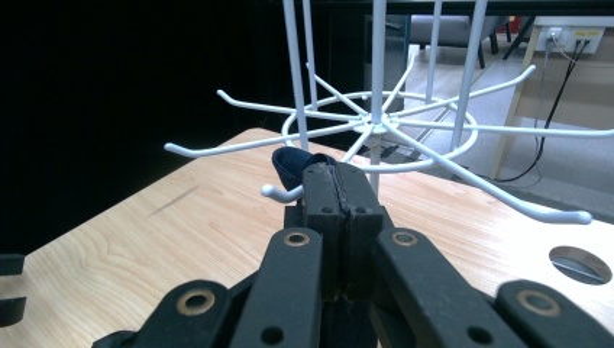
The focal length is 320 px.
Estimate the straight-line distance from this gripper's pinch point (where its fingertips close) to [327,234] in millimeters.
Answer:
32

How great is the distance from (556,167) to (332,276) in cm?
192.2

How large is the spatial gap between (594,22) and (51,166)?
5.700 ft

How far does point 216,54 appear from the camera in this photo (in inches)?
49.90

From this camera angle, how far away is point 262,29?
4.265 ft

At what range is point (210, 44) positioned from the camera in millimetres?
1231

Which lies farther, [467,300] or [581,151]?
[581,151]

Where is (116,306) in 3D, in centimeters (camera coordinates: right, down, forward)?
(-19.5, 13.6, 32.2)

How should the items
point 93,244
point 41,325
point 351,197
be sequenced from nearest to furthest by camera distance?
point 351,197
point 41,325
point 93,244

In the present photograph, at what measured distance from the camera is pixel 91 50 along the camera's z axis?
0.91 m

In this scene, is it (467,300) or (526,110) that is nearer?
(467,300)

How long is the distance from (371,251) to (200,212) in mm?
395

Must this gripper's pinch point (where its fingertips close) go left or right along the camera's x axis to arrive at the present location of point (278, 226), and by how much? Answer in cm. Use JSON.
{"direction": "left", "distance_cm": 4.3}

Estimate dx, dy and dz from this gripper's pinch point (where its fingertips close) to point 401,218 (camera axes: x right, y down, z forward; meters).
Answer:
(0.112, 0.046, 0.282)

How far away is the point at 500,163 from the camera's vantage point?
1468 mm

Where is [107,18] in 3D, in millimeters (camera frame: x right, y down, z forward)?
(-584, -462, 920)

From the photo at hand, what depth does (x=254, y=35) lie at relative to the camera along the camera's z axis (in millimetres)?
1320

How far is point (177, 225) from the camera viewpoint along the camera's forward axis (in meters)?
0.42

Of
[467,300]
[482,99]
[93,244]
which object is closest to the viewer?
[467,300]

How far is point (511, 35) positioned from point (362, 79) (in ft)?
9.96

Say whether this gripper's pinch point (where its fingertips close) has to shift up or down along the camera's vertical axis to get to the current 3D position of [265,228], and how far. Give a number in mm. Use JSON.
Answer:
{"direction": "down", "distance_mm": 60}

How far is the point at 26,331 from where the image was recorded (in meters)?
0.31

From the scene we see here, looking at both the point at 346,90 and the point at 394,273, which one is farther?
the point at 346,90

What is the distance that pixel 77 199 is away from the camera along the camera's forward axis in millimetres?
990

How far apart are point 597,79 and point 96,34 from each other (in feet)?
5.35

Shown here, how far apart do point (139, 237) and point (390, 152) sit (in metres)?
1.56

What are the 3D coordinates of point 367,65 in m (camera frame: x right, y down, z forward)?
(0.280, -0.494, 1.427)
